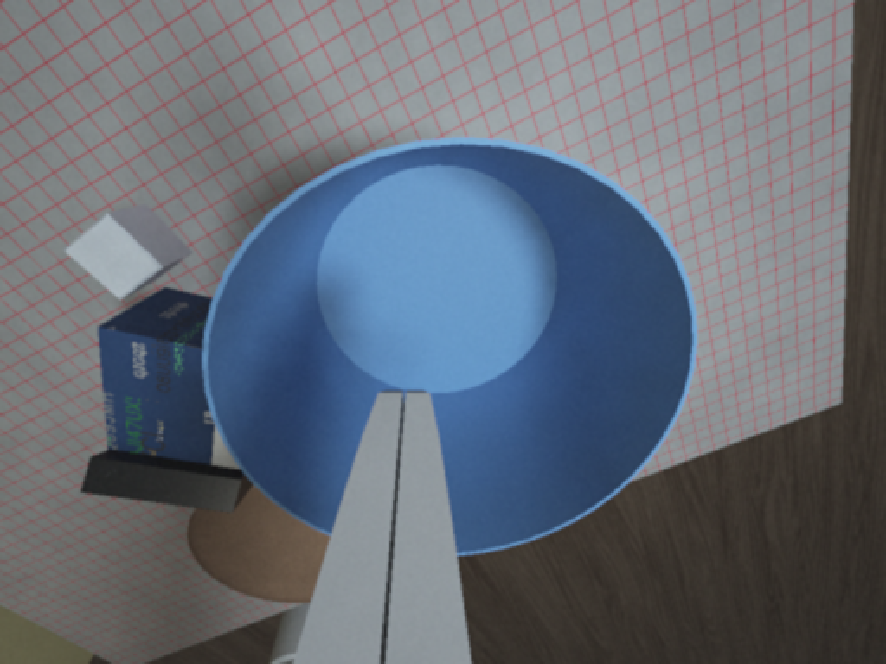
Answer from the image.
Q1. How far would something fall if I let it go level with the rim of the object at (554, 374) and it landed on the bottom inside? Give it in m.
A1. 0.14 m

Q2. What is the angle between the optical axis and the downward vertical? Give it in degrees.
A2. 27°

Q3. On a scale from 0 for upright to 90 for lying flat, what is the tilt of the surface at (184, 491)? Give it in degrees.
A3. 62°

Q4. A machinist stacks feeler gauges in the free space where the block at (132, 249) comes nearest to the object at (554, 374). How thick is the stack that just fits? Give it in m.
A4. 0.07 m

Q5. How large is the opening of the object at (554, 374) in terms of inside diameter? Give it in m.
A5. 0.21 m

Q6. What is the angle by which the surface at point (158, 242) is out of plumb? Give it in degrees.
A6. 0°

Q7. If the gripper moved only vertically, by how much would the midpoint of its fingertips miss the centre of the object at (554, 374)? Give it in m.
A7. 0.04 m

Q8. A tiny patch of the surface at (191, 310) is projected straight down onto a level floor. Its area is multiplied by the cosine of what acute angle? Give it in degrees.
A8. 90°

